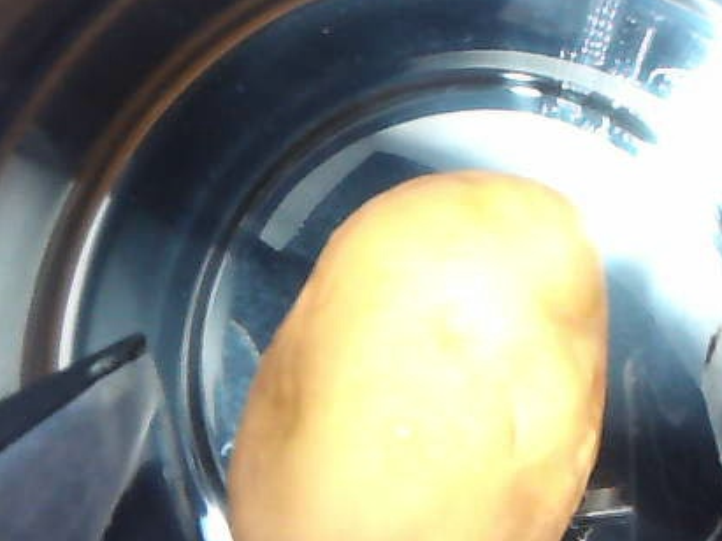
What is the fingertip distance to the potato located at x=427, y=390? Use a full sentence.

Measured from the fingertips, the potato located at x=427, y=390 is 23 mm away.

